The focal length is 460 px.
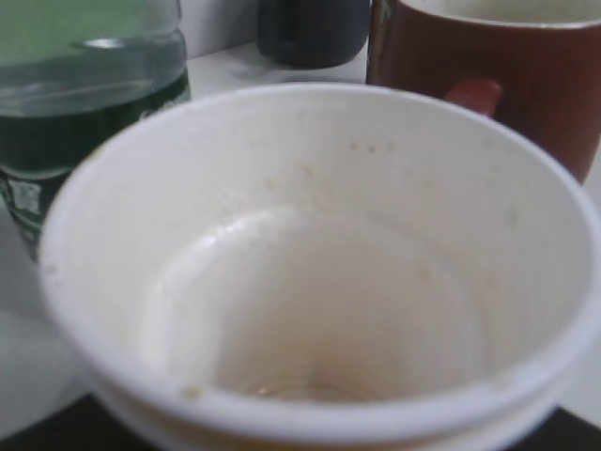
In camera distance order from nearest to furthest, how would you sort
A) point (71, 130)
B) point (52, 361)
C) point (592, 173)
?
point (71, 130)
point (52, 361)
point (592, 173)

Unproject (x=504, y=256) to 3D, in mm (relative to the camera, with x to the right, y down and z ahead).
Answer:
(37, 9, 84)

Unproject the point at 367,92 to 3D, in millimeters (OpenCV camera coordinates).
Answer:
(14, -24, 94)

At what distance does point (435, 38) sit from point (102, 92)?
0.105 meters

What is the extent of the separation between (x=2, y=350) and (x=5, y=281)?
0.034m

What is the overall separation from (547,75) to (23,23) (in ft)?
0.466

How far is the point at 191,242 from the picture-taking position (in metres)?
0.097

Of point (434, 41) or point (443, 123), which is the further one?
point (434, 41)

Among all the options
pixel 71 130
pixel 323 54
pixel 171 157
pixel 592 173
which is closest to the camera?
pixel 171 157

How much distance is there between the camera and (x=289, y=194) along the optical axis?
0.339 feet

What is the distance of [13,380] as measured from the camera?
0.137 m

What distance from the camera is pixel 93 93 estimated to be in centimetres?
10.8

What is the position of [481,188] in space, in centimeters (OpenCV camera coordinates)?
(3.4, -0.4, 8.8)

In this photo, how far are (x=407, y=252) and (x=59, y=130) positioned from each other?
8.5cm

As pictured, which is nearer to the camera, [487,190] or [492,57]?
[487,190]

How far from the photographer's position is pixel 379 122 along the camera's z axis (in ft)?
0.314

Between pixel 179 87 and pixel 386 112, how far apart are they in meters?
0.060

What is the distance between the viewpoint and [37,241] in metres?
0.129

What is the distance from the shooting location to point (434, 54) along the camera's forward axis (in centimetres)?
15.5

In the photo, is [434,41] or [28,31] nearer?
[28,31]

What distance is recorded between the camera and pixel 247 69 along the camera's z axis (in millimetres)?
361

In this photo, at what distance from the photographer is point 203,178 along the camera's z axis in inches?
3.66

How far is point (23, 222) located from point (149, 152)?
0.065m
